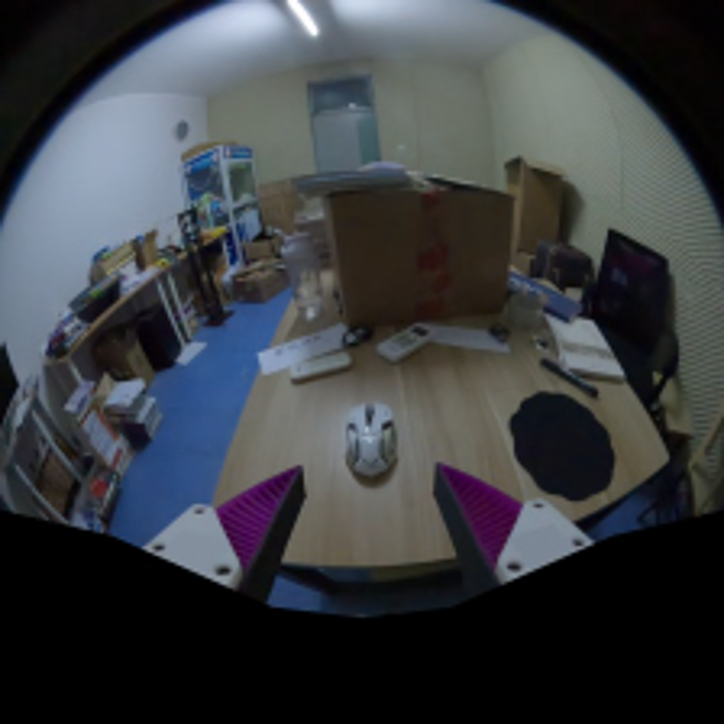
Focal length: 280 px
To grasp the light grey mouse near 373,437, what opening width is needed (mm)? 64 mm
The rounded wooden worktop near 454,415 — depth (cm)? 42.5 cm
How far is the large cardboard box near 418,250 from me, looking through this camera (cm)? 55.2 cm
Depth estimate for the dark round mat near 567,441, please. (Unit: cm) 34.3 cm
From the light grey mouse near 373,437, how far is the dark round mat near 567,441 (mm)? 309 mm
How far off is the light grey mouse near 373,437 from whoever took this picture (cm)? 35.8 cm
